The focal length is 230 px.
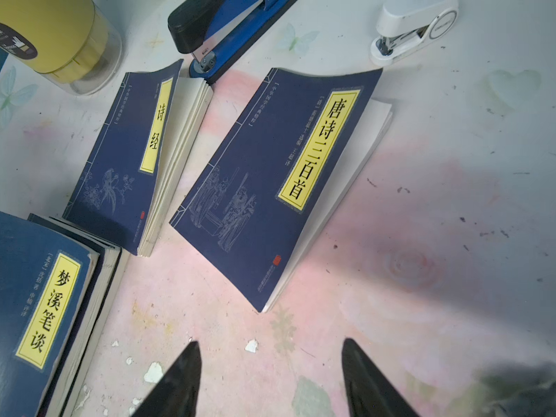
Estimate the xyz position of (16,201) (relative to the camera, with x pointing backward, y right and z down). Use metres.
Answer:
(-0.303, -0.370, -0.010)

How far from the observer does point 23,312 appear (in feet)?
0.621

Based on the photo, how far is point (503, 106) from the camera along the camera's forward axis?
19.9 cm

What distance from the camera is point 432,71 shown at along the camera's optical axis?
0.218m

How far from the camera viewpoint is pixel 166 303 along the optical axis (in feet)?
0.732

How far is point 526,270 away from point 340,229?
0.407 ft

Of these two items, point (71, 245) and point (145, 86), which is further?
point (145, 86)

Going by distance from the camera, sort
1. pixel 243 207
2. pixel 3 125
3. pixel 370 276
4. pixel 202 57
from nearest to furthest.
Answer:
pixel 370 276
pixel 243 207
pixel 202 57
pixel 3 125

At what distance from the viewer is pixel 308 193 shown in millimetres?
193

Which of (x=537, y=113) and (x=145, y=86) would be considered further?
(x=145, y=86)

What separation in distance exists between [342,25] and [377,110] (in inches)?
4.41

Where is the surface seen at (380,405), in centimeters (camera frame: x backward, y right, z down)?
(-6.2, 2.6, 4.8)

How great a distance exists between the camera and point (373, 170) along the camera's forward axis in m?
0.210

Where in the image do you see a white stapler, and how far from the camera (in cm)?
(412, 29), 20.7 cm

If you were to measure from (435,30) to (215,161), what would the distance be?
0.225m

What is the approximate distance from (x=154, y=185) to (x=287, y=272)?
16.0cm

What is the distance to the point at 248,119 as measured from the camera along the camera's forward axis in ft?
0.800

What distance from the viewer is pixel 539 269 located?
0.561ft
